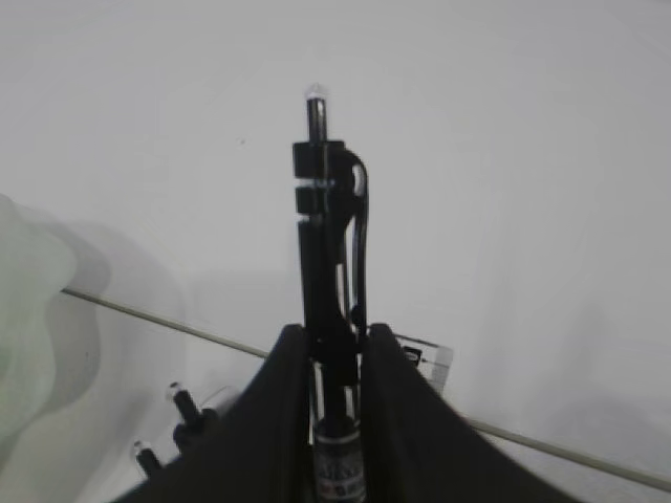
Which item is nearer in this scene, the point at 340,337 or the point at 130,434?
the point at 340,337

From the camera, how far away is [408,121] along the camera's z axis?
0.428 m

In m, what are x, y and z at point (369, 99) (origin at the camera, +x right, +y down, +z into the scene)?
(0.027, -0.115, 0.448)

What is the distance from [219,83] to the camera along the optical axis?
1.512 feet

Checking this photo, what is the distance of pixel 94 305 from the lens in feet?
0.984

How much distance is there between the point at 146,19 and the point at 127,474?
0.461 m

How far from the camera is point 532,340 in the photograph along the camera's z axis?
0.944 ft

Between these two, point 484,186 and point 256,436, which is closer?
point 256,436

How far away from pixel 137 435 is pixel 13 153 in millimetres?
257

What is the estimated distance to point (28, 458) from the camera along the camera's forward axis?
242 millimetres

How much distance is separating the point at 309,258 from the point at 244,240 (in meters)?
0.235

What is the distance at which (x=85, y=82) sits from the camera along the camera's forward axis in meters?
0.458

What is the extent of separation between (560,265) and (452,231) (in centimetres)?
6.9

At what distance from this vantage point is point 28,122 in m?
0.417

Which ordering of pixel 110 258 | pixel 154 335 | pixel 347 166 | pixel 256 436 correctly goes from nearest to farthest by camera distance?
pixel 256 436 < pixel 347 166 < pixel 154 335 < pixel 110 258

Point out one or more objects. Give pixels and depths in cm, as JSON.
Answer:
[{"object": "black pen", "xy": [321, 211], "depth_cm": 10.5}]

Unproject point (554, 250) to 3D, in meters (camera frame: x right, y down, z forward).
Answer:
(0.139, 0.013, 0.332)

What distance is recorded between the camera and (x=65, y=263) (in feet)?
0.858
